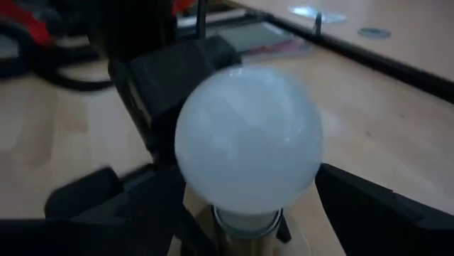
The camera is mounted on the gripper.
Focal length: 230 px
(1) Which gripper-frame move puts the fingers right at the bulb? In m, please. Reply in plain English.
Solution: Should be 0.004 meters to the left, 0.025 meters up and 0.020 meters back.
